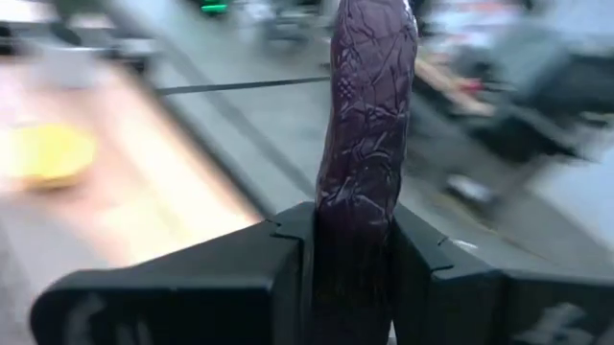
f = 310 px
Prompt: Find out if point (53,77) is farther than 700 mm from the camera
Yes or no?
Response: no

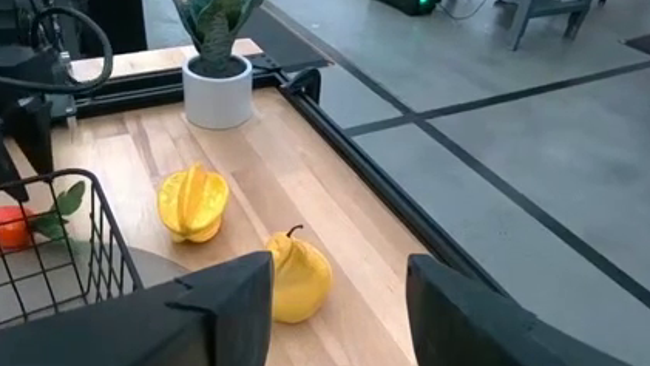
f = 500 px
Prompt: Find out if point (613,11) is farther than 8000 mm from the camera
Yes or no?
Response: no

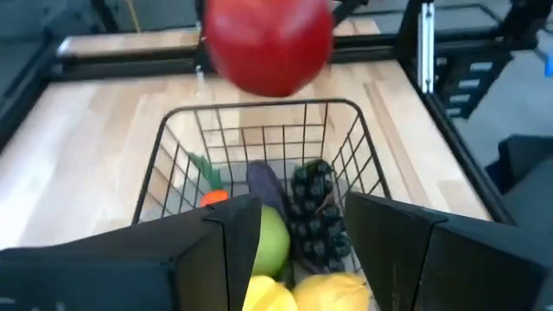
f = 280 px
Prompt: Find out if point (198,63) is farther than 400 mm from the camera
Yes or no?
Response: yes

